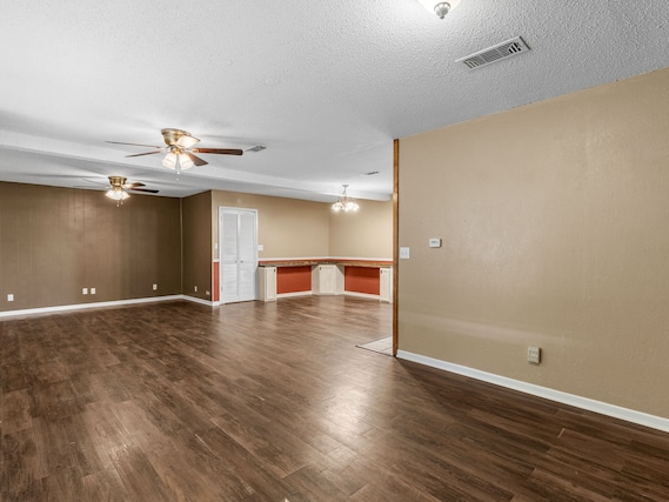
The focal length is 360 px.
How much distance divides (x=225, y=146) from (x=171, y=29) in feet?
8.17

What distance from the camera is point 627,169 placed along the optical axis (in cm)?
267

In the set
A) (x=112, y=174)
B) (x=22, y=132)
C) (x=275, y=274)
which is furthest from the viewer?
(x=275, y=274)

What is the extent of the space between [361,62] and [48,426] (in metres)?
3.45

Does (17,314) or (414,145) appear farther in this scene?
(17,314)

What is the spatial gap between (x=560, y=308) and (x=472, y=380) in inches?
41.9

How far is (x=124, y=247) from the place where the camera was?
25.9ft

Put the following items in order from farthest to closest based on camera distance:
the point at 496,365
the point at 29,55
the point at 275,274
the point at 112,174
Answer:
the point at 275,274, the point at 112,174, the point at 496,365, the point at 29,55

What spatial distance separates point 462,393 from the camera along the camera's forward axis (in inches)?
124

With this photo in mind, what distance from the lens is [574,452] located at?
2.24 metres

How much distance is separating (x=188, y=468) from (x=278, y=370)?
1.64m

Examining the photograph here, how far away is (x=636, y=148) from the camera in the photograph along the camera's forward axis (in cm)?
263

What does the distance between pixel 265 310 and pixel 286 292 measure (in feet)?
6.43

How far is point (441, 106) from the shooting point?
3.25 m

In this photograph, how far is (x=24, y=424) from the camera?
2.64m

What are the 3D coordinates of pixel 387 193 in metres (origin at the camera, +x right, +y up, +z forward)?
(1.32, 1.43, 8.79)

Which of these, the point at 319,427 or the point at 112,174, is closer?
the point at 319,427

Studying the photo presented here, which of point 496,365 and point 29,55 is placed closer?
point 29,55

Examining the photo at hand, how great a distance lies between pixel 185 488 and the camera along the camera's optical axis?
6.28ft

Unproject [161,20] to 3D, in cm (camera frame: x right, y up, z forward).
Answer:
(-100, 133, 207)

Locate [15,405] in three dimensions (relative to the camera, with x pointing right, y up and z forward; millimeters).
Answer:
(-2613, -1265, 2960)

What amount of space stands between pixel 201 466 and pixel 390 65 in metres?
2.90

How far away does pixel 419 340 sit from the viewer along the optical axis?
3972mm
